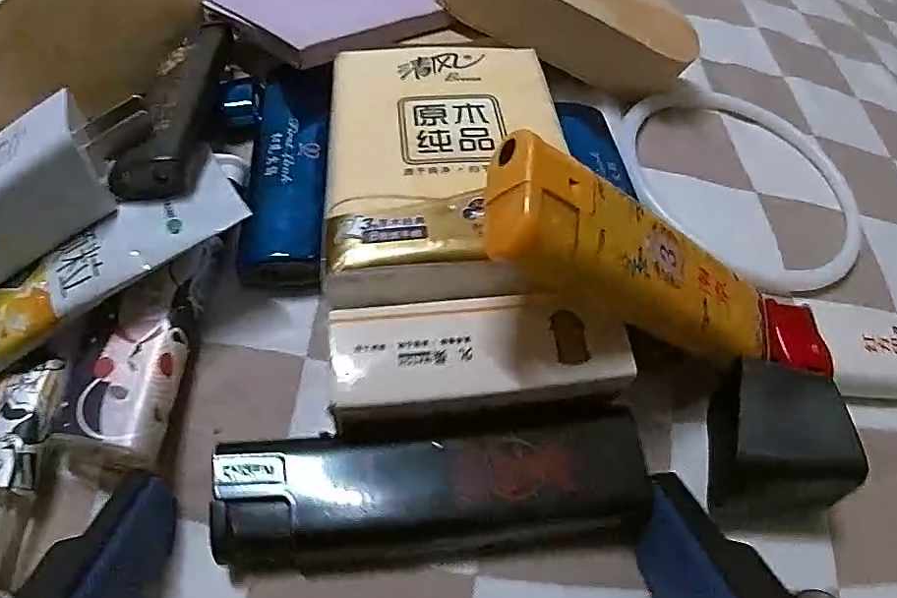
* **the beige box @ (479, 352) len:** 0.06 metres.
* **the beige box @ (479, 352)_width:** 0.02 metres.
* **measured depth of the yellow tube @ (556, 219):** 0.10 metres.
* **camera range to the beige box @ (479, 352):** 0.11 metres.
